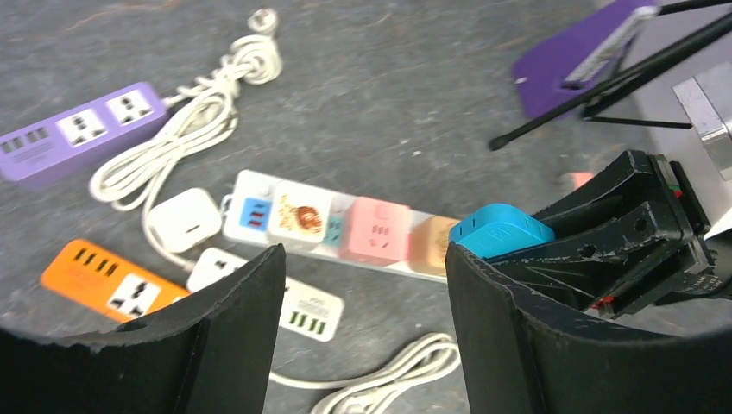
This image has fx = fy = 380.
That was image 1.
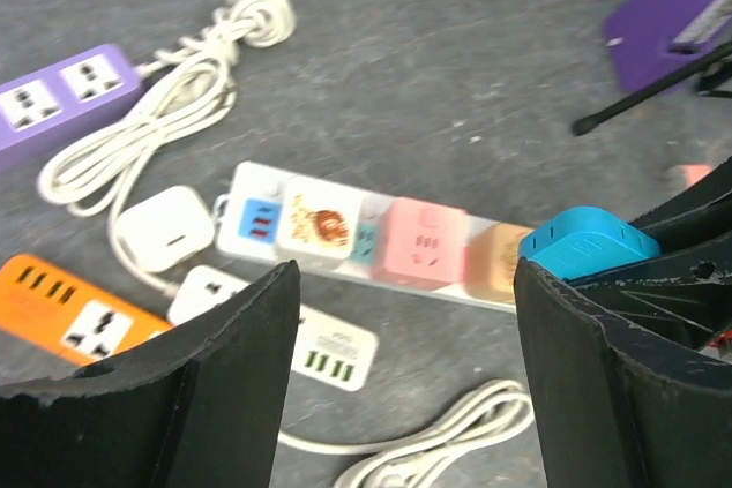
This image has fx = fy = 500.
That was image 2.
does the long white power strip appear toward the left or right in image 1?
left
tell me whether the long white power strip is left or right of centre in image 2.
left
